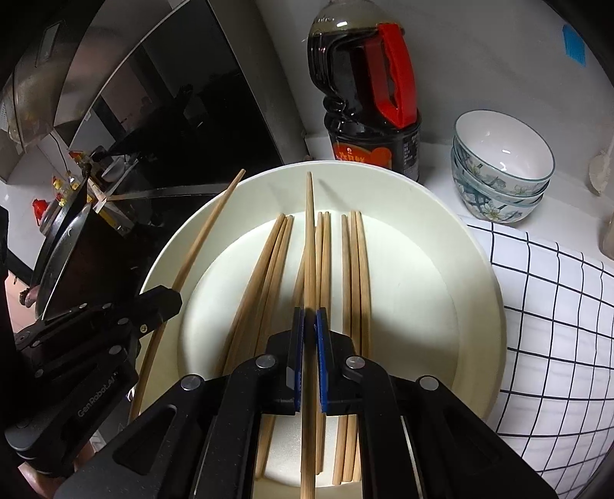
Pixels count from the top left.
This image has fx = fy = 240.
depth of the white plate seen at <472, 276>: 5.1 inches
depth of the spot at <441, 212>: 5.8 inches
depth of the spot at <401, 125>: 6.7 inches
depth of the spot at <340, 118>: 7.4 inches
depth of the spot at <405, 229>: 7.8 inches
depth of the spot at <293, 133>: 11.7 inches
